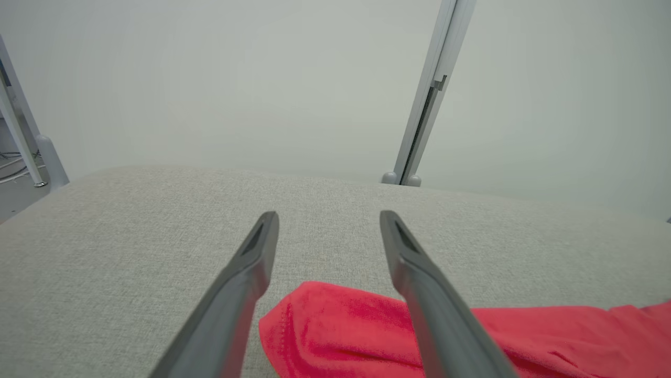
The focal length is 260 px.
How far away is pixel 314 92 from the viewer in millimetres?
627

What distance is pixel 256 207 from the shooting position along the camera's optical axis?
300 mm

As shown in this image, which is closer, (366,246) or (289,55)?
(366,246)

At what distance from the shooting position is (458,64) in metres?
0.598

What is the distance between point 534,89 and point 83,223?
892mm

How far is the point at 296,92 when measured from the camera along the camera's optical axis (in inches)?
24.65

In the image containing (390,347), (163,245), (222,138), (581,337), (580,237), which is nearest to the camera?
(390,347)

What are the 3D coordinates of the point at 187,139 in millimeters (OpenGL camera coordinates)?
(-407, 163, -681)

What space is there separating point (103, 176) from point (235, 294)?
40.0 centimetres

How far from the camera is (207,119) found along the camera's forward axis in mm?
655

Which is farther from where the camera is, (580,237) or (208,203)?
(580,237)

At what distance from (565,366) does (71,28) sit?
97.6 centimetres

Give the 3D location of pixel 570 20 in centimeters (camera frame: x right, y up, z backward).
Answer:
(52.5, 40.3, -54.2)

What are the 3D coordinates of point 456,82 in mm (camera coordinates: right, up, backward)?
(290, 287, -617)

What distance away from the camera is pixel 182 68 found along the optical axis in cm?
59.0

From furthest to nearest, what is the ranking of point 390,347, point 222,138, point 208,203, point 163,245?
1. point 222,138
2. point 208,203
3. point 163,245
4. point 390,347

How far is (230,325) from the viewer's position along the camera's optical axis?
6.1 cm

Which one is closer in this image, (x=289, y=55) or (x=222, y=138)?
(x=289, y=55)

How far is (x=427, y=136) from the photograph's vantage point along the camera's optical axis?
2.270ft

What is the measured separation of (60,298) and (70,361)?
0.193 ft

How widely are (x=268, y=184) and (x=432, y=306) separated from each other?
319mm

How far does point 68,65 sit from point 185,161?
340 mm

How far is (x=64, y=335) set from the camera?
0.512 feet
